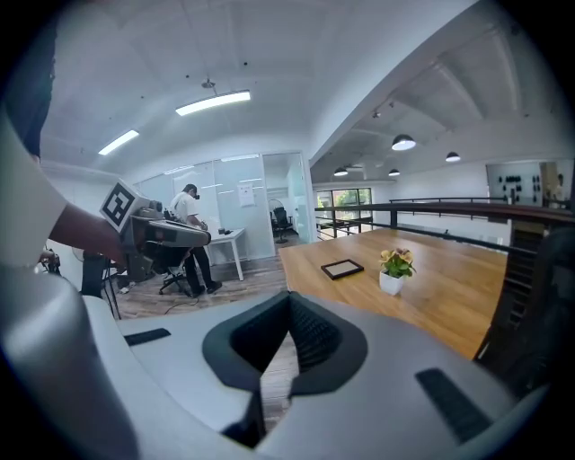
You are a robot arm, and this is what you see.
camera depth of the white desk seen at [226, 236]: 2.05 meters
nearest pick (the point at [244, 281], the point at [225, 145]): The point at [244, 281]
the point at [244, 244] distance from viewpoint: 2.91 meters
